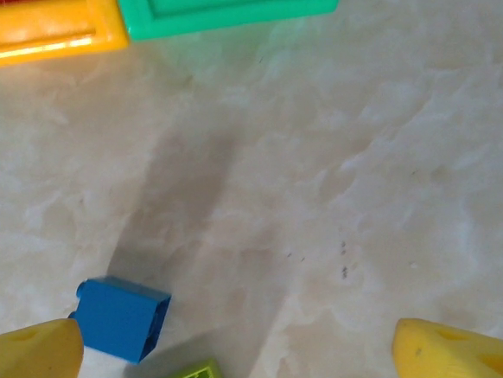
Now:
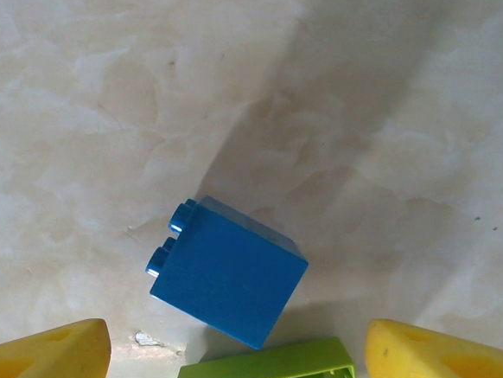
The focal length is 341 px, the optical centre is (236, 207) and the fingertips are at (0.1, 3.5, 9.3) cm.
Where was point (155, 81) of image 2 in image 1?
[73, 213]
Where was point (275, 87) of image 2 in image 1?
[143, 202]
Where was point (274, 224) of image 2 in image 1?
[157, 286]
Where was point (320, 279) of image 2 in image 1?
[195, 318]
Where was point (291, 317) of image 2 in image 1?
[182, 350]
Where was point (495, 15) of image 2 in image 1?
[262, 136]
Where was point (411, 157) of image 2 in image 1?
[235, 226]
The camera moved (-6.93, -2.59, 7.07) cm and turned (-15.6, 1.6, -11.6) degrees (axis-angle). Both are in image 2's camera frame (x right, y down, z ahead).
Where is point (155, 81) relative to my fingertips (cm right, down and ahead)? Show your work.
Same point in image 1: (73, 213)
Lens distortion: small
With the camera's turn undone = (73, 213) rotated by (15.6, -1.6, 11.6) degrees = (65, 82)
Parallax in x = 65 - 155 = -90 px
Pixels from centre = 65 - 236 = -171 px
Depth = (focal length * move right - pixels from centre * move ahead) / parallax = (341 * (-6.93) - (-171) * 7.07) / (-90) = (-2363.13 - (-1208.97)) / (-90) = -1154.16 / (-90) = 12.8 cm
Right of the camera = (x - centre x) * depth / focal length = (155 - 236) * 12.8 / 341 = -3.0 cm
Down from the camera = (y - centre y) * depth / focal length = (81 - 207) * 12.8 / 341 = -4.7 cm
From the fingertips = (right, down, depth) - fingertips = (-3.0, -4.7, 12.8) - (0.1, 3.5, 9.3) = (-3.1, -8.2, 3.5) cm
Would the fingertips close on that exact spot? no
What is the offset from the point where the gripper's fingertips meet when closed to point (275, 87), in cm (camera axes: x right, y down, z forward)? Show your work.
Same point in image 1: (143, 202)
Lens distortion: small
With the camera's turn undone = (143, 202) rotated by (15.6, -1.6, 11.6) degrees = (141, 85)
Parallax in x = 141 - 275 = -134 px
Pixels from centre = 141 - 236 = -95 px
Depth = (focal length * move right - pixels from centre * move ahead) / parallax = (341 * (-6.93) - (-95) * 7.07) / (-134) = (-2363.13 - (-671.65)) / (-134) = -1691.48 / (-134) = 12.6 cm
Right of the camera = (x - centre x) * depth / focal length = (275 - 236) * 12.6 / 341 = 1.4 cm
Down from the camera = (y - centre y) * depth / focal length = (87 - 207) * 12.6 / 341 = -4.4 cm
From the fingertips = (right, down, depth) - fingertips = (1.4, -4.4, 12.6) - (0.1, 3.5, 9.3) = (1.3, -7.9, 3.3) cm
Would the fingertips close on that exact spot? no
